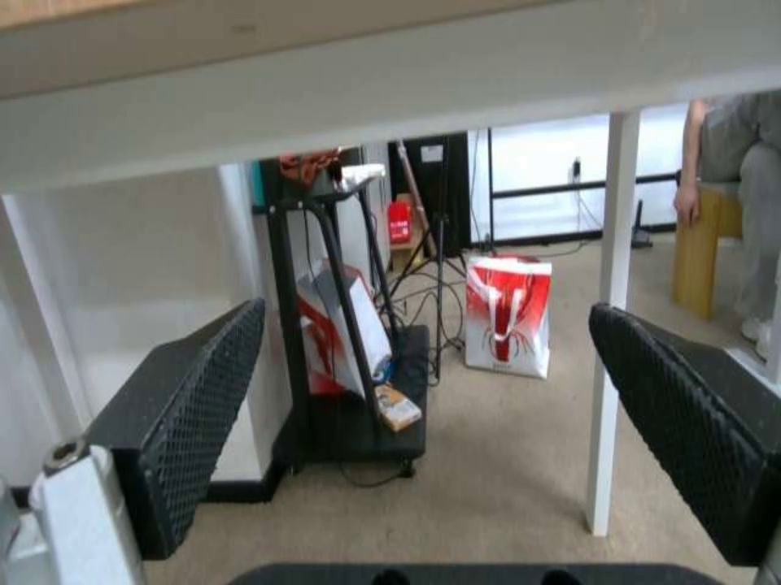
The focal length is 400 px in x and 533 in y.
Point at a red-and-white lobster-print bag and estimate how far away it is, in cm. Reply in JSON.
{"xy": [508, 289], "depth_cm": 134.5}
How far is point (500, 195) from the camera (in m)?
2.648
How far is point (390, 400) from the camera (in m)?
1.167
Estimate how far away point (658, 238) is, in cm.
265.3
